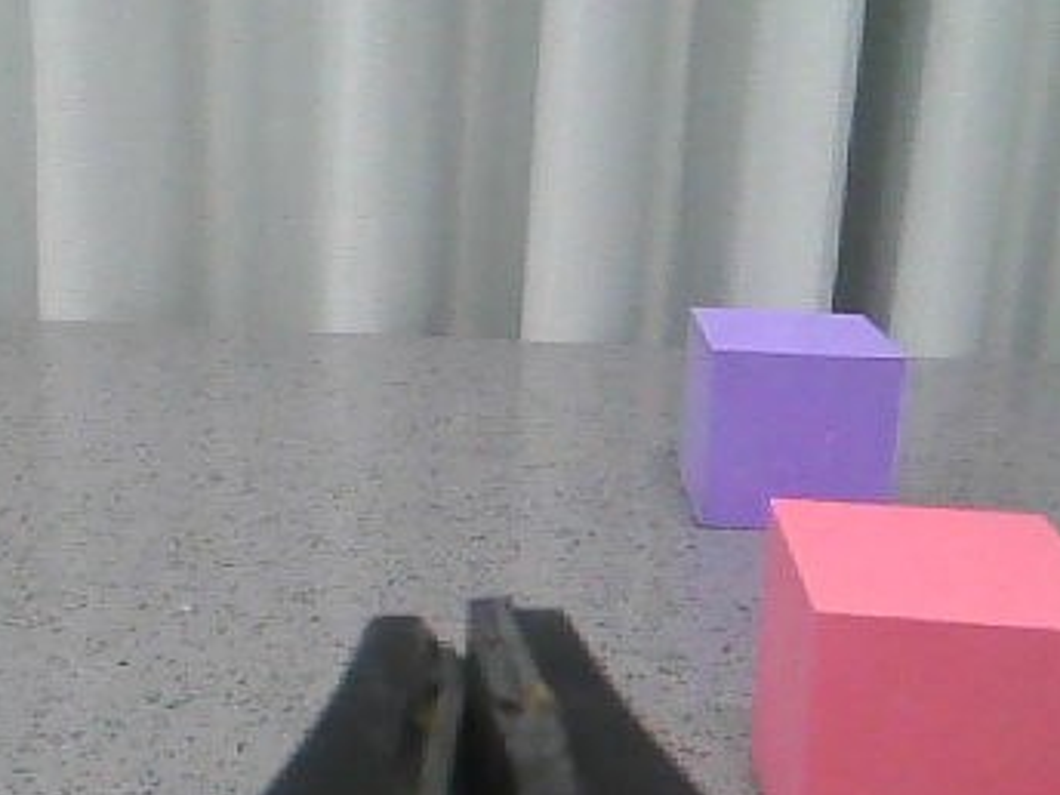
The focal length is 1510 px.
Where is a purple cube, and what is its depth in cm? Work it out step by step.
Position in the image: (796, 389)
Endpoints: (684, 413), (899, 427)
Size in pixels = sqrt((899 - 684)^2 + (427 - 413)^2) = 215 px
Physical size: about 6.9 cm
Distance = focal length * physical size / size in pixels = 1510 * 6.9 / 215 = 48.5 cm
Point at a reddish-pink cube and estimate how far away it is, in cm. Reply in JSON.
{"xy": [944, 651], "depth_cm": 28.3}
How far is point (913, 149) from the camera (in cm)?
71.2
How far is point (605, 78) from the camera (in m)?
0.695
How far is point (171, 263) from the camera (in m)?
0.747
